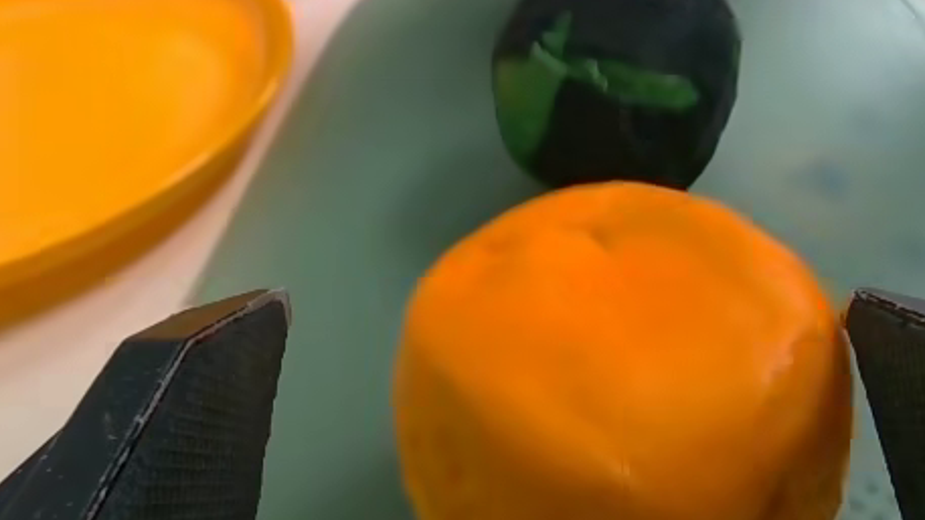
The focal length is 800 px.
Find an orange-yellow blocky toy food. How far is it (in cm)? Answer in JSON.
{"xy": [626, 411], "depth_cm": 9.1}
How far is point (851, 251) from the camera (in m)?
0.189
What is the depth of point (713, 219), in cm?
11.6
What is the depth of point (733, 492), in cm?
9.0
